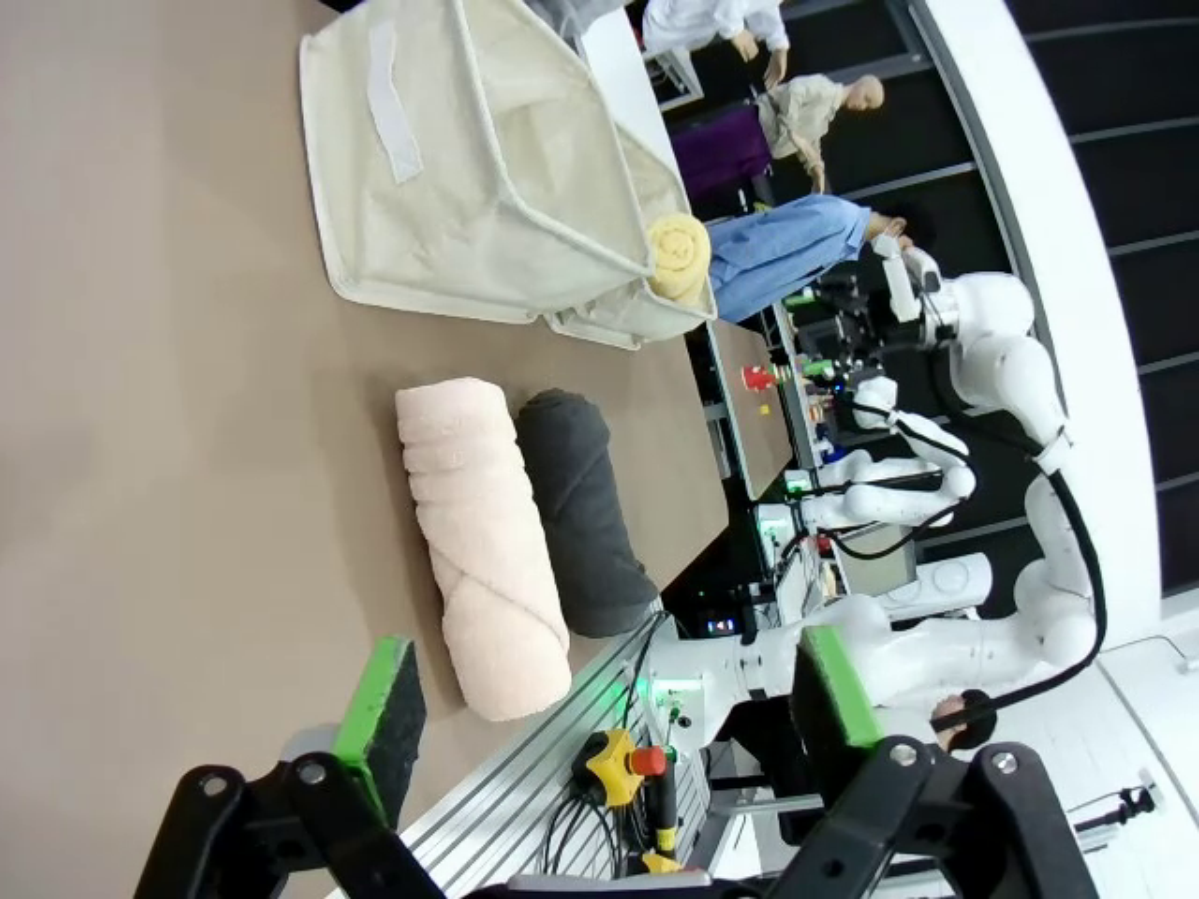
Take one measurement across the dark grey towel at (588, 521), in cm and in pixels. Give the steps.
Physical size ~ 20.5 cm
Endpoints: (554, 391), (618, 632)
Size in pixels = sqrt((618 - 554)**2 + (632 - 391)**2) = 249 px
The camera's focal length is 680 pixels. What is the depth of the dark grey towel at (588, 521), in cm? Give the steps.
Depth = focal length * physical size / size in pixels = 680 * 20.5 / 249 = 56.0 cm
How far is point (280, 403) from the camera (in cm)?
34.5
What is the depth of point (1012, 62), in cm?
314.5
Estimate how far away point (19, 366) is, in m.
0.204
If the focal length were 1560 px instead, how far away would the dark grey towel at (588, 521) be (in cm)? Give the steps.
Depth = focal length * physical size / size in pixels = 1560 * 20.5 / 249 = 128.4 cm
